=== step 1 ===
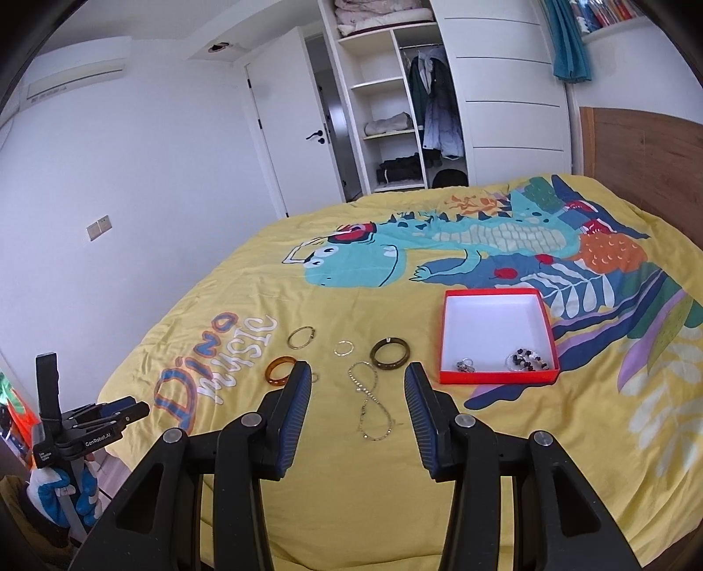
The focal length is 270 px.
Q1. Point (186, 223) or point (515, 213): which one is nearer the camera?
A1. I'd say point (515, 213).

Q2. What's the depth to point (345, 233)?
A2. I'd say 105.5 cm.

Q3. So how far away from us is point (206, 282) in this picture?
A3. Depth: 104.0 cm.

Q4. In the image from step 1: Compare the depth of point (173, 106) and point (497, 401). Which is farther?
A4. Point (173, 106) sits farther back.

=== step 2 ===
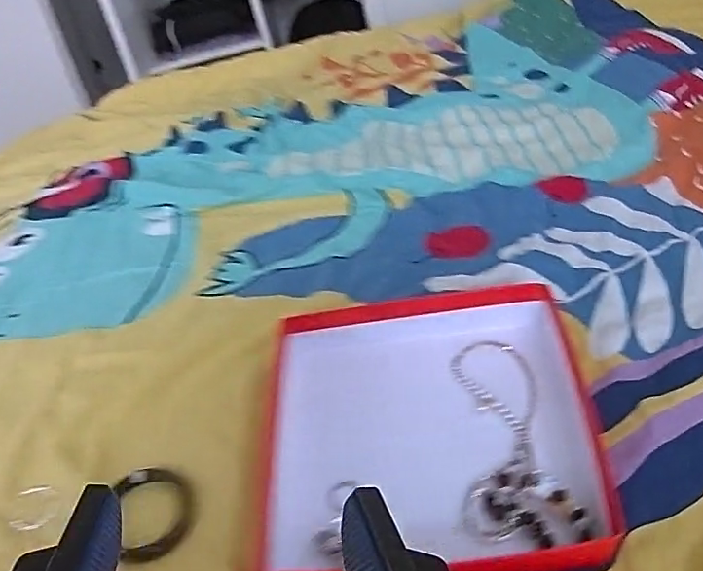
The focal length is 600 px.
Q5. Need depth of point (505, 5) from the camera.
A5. About 104.5 cm from the camera.

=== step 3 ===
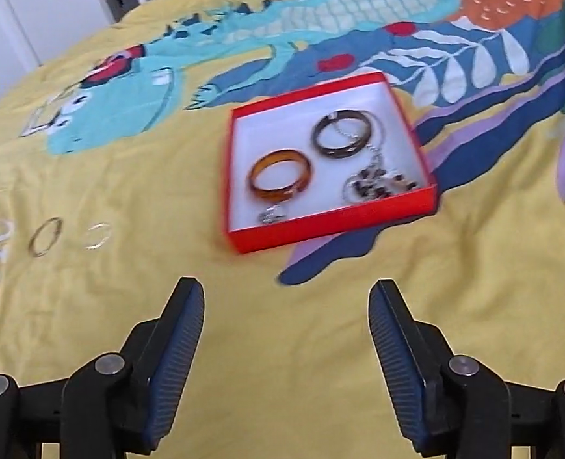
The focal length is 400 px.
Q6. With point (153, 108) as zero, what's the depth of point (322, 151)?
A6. Approximately -20.5 cm.

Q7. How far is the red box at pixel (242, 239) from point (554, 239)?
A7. Somewhere around 29.2 cm.

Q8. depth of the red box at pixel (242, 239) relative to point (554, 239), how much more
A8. The red box at pixel (242, 239) is 9.6 cm farther back.

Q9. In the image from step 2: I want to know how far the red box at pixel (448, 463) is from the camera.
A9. About 37.5 cm.

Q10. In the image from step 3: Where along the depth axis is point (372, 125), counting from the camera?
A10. Looks like 45.7 cm.

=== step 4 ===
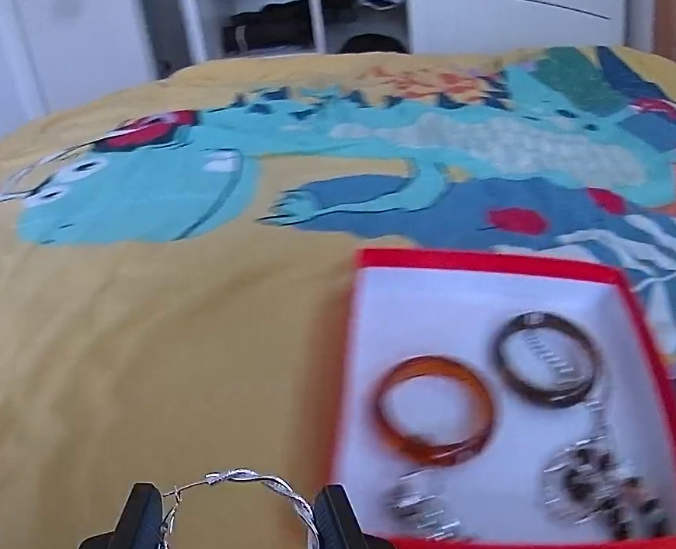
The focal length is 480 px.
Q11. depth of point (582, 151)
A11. The camera is 61.1 cm from point (582, 151).

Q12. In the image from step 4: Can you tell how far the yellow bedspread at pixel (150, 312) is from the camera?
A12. Its depth is about 35.2 cm.

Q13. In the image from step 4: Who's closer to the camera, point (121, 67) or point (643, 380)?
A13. Point (643, 380) is nearer the lens.

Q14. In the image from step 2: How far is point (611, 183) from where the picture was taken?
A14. About 59.8 cm.

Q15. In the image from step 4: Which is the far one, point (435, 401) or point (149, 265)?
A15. That would be point (149, 265).

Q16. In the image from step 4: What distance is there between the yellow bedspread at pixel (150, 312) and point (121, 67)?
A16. They're about 177.3 cm apart.

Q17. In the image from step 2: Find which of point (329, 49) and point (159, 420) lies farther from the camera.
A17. Point (329, 49), it's more distant.

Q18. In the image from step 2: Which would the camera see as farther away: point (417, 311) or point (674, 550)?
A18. Point (417, 311) is farther.

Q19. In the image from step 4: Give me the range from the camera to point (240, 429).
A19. It's roughly 26.5 cm from the lens.

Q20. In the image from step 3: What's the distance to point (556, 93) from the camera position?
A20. It's roughly 38.9 cm from the lens.

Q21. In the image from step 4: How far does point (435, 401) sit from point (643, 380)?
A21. Around 14.7 cm.

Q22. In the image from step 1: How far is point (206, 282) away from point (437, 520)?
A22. Best guess: 114.7 cm.

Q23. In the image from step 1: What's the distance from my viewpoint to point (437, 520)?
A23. Approximately 24.2 cm.

